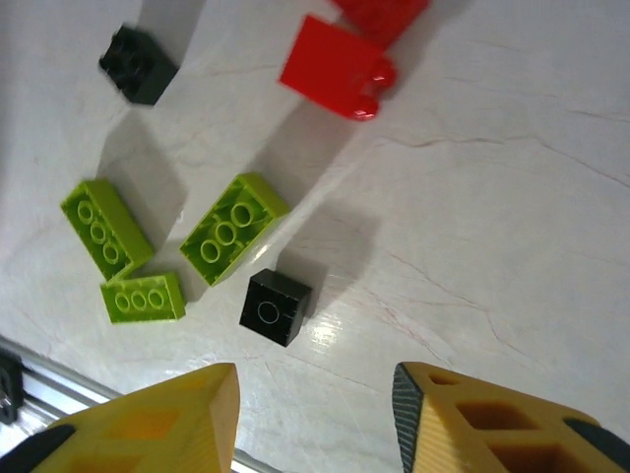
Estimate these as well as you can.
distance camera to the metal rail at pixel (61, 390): 13.7 in
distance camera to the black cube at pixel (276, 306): 8.4 in
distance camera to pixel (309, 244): 8.8 in
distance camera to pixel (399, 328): 8.5 in
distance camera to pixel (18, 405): 14.6 in
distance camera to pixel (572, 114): 6.5 in
